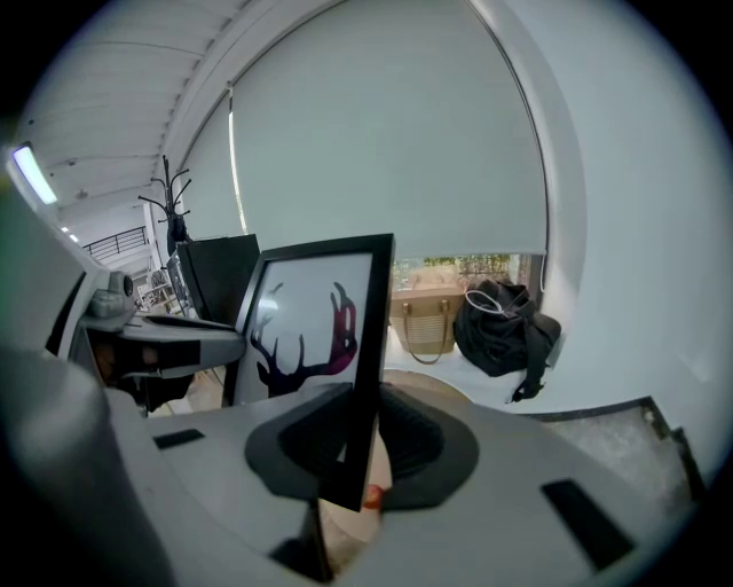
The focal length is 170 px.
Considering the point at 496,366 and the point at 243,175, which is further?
the point at 243,175

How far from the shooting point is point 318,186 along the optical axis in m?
0.74

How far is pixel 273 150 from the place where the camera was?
0.75 metres

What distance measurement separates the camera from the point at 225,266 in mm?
620

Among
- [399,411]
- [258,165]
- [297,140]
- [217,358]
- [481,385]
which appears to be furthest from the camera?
[258,165]

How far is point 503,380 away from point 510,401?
15.8cm

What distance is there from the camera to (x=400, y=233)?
0.68 m

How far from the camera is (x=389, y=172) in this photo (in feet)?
1.98

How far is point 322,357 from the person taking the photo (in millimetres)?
123

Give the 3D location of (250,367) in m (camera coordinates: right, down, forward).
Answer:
(-0.106, 0.065, 0.134)

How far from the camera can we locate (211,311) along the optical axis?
0.56 metres

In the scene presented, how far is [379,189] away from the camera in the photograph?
64.7cm

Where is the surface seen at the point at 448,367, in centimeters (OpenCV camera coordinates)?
(32.1, 28.1, 62.0)

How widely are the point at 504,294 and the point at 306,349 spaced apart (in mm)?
712

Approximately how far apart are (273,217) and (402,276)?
2.901 ft

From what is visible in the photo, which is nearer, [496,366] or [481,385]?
[496,366]

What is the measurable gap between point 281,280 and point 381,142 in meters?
0.75

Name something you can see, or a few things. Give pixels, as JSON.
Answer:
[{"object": "orange ball", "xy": [372, 498]}]
